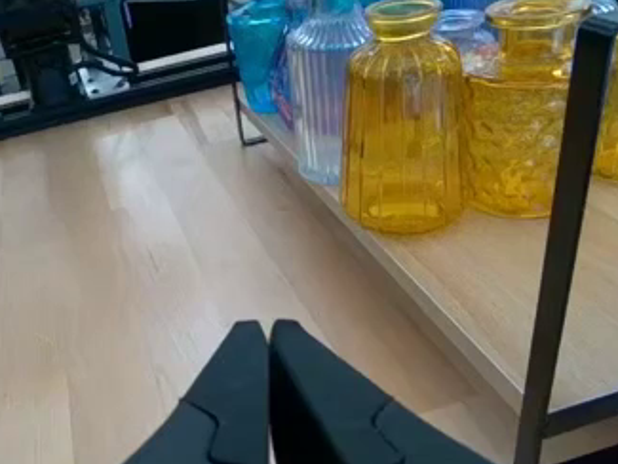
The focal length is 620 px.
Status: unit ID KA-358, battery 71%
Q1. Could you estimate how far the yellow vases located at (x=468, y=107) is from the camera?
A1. 33.0 centimetres

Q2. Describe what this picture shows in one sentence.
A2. Colourful glass vases stand on a low shelf with a black frame above a light wood-look floor, with a dark gripper reaching in from below.

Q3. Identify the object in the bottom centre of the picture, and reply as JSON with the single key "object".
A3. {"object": "black gripper"}

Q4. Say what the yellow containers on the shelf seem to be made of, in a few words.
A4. Coloured glass, it seems

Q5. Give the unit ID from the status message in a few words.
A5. KA-358

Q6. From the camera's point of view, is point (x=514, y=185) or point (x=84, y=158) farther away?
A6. Point (x=84, y=158)

